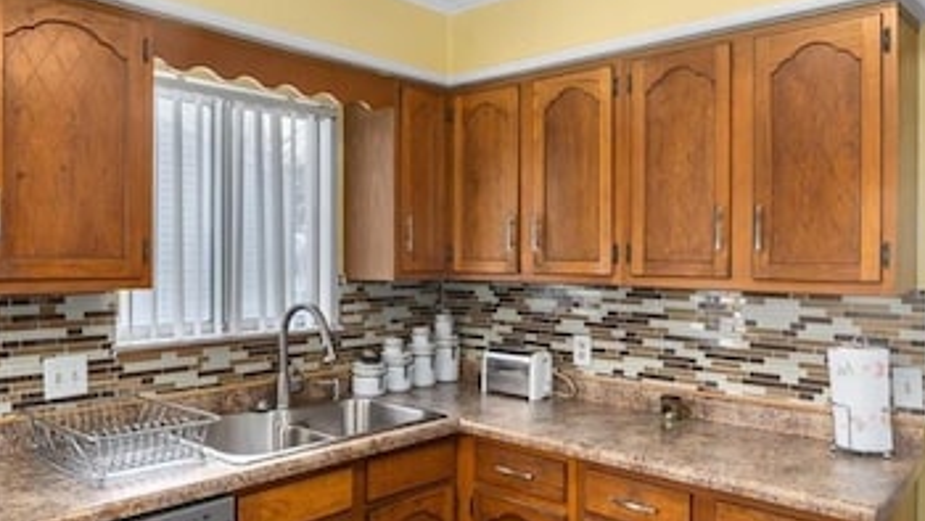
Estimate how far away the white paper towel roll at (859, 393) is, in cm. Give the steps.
Opposite edges: (859, 345), (865, 454)
Real size ≈ 30.8 cm
Size in pixels = √((865 − 859)² + (454 − 345)²) = 109 px
Focal length ≈ 720 px
Depth = focal length × real size ÷ size in pixels = 720 × 30.8 ÷ 109 = 203.4 cm
